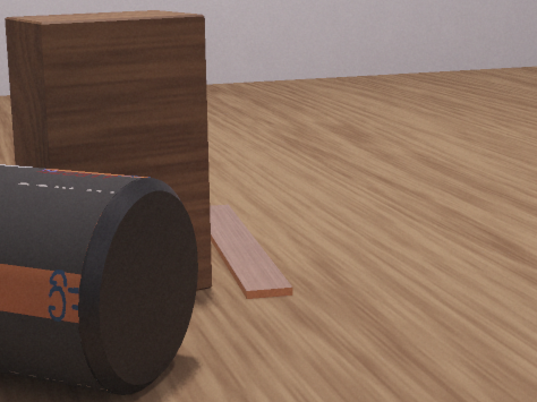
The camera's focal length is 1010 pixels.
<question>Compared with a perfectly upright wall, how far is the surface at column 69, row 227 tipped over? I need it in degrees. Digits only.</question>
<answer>46</answer>
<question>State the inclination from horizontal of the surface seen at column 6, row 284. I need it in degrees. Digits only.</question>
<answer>79</answer>
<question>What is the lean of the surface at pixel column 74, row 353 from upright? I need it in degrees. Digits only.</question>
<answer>19</answer>
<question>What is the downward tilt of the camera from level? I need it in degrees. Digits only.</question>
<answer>14</answer>
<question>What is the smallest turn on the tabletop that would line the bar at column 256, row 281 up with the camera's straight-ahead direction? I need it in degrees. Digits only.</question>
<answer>12</answer>
